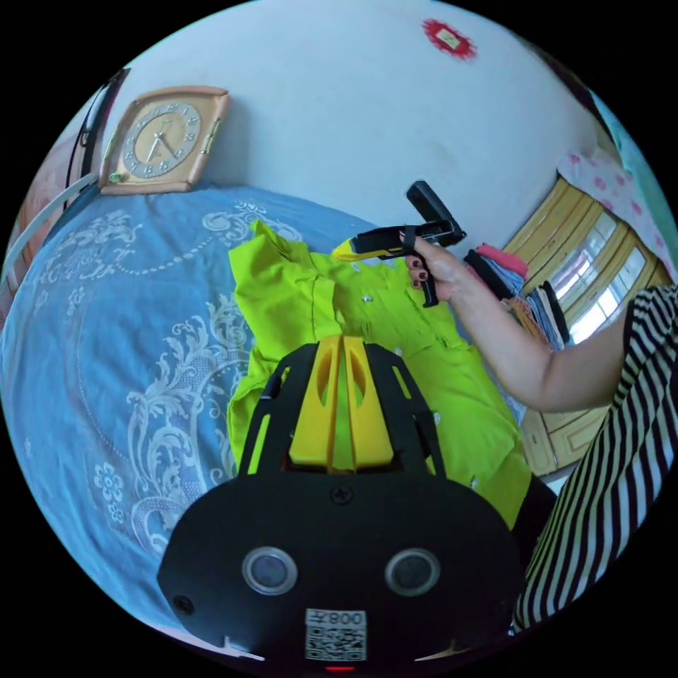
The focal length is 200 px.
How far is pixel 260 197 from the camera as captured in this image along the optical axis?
0.517 metres

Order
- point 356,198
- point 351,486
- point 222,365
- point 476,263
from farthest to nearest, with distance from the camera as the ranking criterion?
1. point 476,263
2. point 356,198
3. point 222,365
4. point 351,486

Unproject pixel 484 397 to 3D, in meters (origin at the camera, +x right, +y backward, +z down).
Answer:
(0.363, -0.415, 0.134)

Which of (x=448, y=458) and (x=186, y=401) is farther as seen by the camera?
(x=448, y=458)

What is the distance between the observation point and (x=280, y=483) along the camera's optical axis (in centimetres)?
4.8

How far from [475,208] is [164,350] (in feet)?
5.120

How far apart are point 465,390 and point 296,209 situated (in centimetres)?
72.9

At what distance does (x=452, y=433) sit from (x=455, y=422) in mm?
29

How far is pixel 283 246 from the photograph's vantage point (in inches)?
14.06

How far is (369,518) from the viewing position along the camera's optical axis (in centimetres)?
4.1

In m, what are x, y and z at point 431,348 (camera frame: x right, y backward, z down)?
(0.208, -0.431, 0.009)

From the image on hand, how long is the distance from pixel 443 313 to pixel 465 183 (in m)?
0.916

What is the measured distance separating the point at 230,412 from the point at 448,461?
0.321m

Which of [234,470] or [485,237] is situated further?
[485,237]

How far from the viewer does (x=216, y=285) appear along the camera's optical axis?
269 mm

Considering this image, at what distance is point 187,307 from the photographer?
0.740 feet

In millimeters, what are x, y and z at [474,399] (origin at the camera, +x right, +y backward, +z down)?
(308, -390, 128)

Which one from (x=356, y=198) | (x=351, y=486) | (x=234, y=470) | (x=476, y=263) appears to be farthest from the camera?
(x=476, y=263)

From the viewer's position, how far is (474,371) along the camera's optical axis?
46.6 centimetres

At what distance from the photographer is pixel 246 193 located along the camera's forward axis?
496 millimetres

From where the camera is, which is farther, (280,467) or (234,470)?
(234,470)

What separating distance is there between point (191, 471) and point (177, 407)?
6.7cm

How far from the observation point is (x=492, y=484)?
0.254 m
